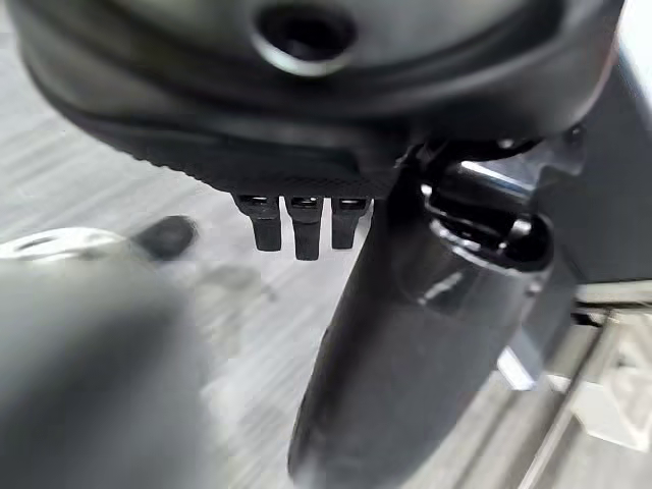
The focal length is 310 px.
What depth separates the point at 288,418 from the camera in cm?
60.9

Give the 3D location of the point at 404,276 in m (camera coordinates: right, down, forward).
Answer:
(0.017, 0.005, 0.081)

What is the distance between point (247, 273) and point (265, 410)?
0.865 feet

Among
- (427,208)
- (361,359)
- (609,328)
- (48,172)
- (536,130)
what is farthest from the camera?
(609,328)

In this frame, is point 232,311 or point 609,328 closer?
point 232,311

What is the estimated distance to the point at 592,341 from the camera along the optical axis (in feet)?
2.851

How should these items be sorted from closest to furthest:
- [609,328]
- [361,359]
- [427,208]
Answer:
[427,208] < [361,359] < [609,328]

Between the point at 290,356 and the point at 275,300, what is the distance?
0.117 metres

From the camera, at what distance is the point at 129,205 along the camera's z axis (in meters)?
0.532

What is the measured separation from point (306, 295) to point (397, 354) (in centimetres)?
56.6

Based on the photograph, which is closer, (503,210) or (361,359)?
(503,210)

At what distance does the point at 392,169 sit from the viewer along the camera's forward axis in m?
0.071

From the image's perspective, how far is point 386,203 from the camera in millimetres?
86

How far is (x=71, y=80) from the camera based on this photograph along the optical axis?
0.049 meters

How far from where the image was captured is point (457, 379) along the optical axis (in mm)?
89

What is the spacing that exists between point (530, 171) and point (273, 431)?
0.657 meters

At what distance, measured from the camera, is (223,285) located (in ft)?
1.906

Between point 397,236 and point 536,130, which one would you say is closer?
point 536,130

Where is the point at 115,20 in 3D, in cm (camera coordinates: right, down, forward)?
(-3.0, -3.2, 4.2)

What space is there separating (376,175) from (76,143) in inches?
25.55

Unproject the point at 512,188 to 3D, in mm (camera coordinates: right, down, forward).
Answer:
(40, -16, 72)

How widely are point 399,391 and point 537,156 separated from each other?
7.5 cm

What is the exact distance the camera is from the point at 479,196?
0.074 m
